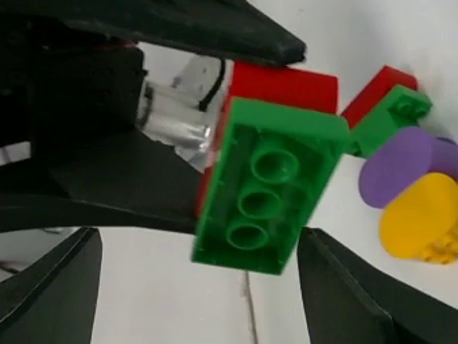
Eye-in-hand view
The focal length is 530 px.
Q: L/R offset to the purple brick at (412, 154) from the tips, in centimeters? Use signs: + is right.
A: 13.2
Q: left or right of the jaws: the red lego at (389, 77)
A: right
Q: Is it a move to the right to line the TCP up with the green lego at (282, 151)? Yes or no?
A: Yes.
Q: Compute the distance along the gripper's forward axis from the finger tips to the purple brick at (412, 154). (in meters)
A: 0.139
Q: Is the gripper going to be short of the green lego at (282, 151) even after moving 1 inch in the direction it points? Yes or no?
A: No.
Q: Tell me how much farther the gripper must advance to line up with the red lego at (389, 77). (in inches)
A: 7.9
